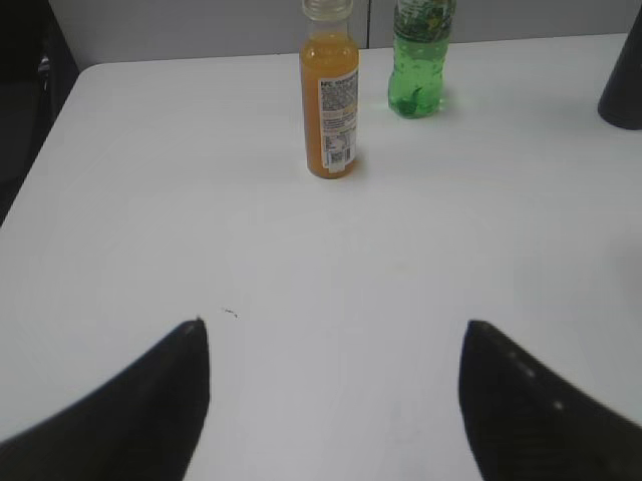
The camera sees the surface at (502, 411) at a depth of 3.7 inches.
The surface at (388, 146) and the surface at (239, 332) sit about 10.6 inches from each other.
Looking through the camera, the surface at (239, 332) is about 15.2 inches away.
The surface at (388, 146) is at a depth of 21.4 inches.
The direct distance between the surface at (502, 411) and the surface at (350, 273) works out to 13.0 inches.
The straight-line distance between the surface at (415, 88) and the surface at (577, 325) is 11.7 inches.
